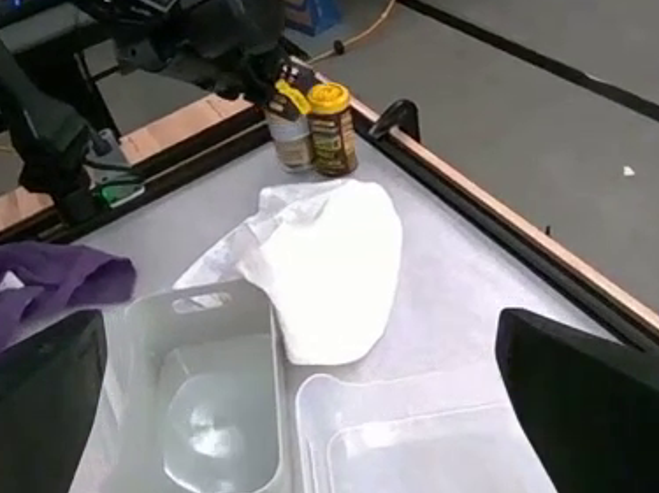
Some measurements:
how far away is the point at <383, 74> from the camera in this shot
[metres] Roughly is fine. 2.48 metres
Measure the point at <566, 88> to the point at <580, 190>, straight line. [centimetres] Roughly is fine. 56 centimetres
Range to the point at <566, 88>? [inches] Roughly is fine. 88 inches
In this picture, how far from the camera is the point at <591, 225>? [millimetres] 1759 millimetres
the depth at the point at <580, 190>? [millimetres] 1867 millimetres
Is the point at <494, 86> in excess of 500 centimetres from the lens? no
